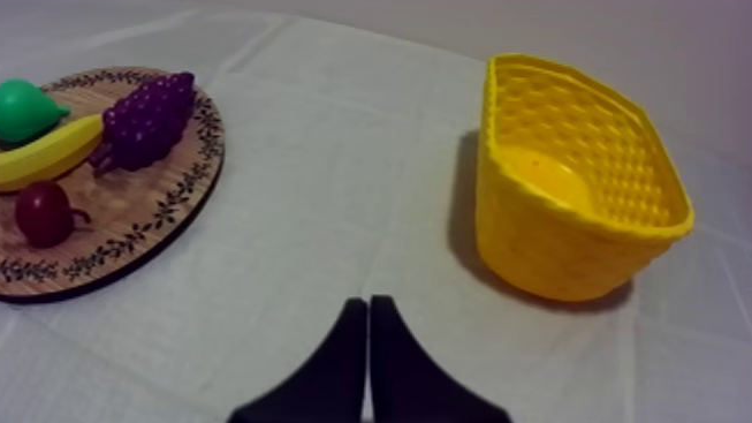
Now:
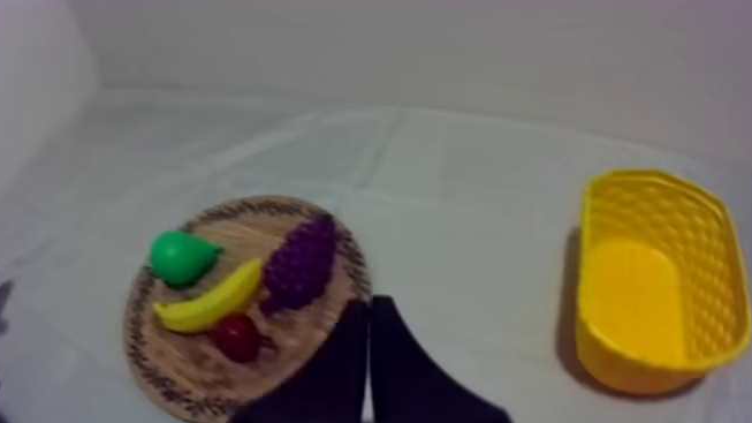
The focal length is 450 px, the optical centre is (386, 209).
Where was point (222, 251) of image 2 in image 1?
[68, 115]
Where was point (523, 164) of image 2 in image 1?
[414, 73]
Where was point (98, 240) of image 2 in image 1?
out of view
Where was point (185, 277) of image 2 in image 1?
[19, 135]
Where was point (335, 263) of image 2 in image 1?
[188, 127]
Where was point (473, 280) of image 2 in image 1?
[348, 161]
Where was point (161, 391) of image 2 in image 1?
out of view
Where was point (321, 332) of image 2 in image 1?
[157, 193]
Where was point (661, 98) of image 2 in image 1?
[568, 36]
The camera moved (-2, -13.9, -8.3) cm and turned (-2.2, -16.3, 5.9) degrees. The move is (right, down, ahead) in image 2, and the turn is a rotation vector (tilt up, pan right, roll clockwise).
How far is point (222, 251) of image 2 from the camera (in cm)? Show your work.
In image 1: (68, 115)
Lens distortion: too large to triangulate
Depth by eye ≈ 53.8 cm
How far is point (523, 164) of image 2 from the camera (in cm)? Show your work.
In image 1: (414, 73)
Lens distortion: small
Corrected for the turn = (414, 73) rotated by (2.2, 16.3, -5.9) degrees = (533, 36)
Disparity in y = 36 - 164 = -128 px
Pixels from centre = 36 - 209 = -173 px
Depth = (focal length × move down - pixels from centre × move ahead) / disparity = (450 × (-13.9) - (-173) × (-8.3)) / (-128) = (-6255 - 1435.9) / (-128) = -7690.9 / (-128) = 60.1 cm
